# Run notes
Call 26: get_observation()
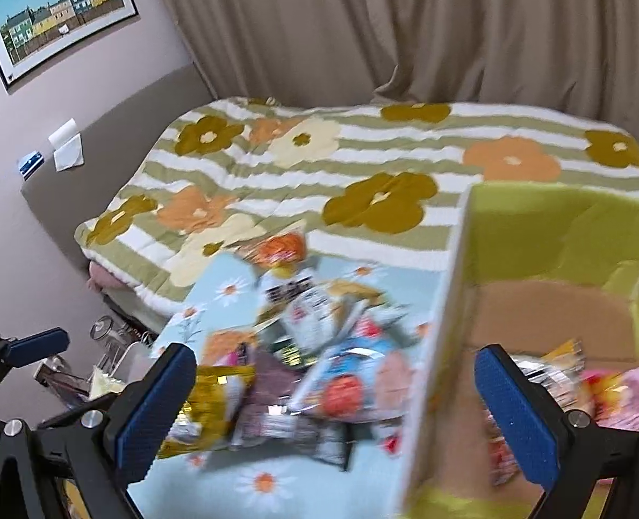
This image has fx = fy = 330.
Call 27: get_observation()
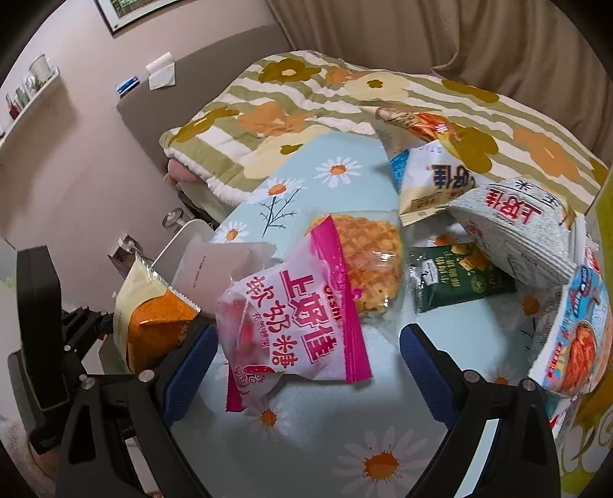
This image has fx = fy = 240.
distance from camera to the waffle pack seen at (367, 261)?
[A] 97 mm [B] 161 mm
[B]
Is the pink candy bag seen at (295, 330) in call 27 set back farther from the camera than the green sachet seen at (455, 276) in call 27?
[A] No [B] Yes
[A]
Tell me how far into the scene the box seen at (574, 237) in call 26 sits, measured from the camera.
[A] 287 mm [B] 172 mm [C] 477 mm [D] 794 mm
[A]
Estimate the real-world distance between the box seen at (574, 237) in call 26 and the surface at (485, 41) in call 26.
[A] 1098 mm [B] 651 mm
[A]
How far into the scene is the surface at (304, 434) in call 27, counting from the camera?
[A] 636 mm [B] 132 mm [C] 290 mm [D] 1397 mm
[B]
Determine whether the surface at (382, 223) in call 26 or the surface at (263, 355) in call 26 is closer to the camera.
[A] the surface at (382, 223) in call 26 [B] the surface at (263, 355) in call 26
[B]
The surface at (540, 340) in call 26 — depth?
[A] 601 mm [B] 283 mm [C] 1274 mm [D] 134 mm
[B]
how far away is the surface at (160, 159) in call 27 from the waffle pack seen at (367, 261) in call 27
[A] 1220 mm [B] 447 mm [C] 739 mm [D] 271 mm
[A]
